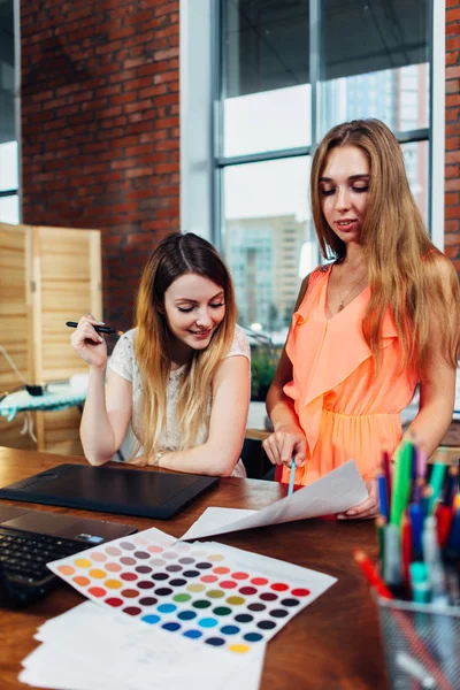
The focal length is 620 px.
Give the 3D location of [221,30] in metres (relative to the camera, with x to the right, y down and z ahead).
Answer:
(-0.06, -2.12, 4.21)

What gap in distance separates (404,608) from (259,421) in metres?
3.34

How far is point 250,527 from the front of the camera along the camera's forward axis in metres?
0.93

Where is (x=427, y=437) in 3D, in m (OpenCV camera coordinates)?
(0.40, 0.19, 1.27)

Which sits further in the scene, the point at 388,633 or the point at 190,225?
the point at 190,225

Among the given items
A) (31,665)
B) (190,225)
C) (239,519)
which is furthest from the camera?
(190,225)

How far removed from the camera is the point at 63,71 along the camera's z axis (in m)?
4.49

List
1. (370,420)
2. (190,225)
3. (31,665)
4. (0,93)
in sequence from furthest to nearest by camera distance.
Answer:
(0,93) > (190,225) > (370,420) > (31,665)

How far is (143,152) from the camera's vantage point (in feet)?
13.6

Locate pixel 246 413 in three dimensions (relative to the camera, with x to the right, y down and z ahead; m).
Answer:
(0.04, 0.17, 1.53)

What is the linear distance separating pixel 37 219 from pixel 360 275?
12.4 feet

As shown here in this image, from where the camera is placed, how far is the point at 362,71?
147 inches

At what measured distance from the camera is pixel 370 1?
12.2 feet

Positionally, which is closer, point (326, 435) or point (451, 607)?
point (451, 607)

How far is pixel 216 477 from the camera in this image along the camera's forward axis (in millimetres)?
1236

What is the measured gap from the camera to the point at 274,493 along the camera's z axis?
115 centimetres

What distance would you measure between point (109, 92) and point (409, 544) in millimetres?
4376

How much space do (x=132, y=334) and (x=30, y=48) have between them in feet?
12.6

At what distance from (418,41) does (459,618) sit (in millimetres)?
3763

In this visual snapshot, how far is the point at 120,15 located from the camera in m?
4.23

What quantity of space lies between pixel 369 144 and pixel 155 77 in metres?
3.18

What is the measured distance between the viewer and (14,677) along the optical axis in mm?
581

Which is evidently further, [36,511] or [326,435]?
[326,435]
